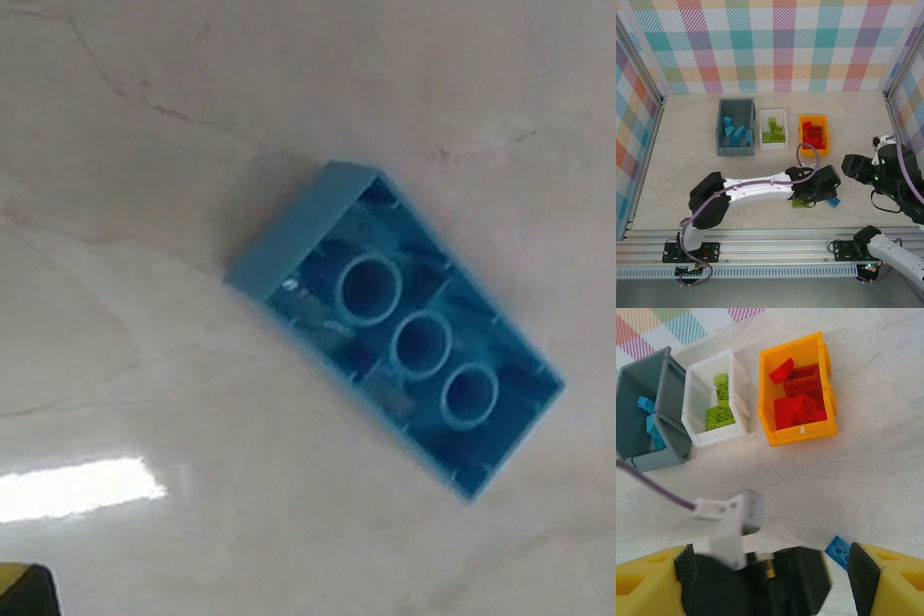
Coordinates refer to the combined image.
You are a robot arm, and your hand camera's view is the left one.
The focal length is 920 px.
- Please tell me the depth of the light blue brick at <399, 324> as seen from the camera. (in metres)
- That's 0.166 metres.
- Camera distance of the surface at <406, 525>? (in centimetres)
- 20.6 centimetres from the camera.
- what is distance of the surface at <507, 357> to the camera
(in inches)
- I'd say 7.3 inches.
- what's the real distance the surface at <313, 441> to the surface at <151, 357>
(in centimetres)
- The distance is about 4.0 centimetres.
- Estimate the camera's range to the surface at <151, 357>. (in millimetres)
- The surface at <151, 357> sits about 173 millimetres away.
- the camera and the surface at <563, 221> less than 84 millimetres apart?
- no
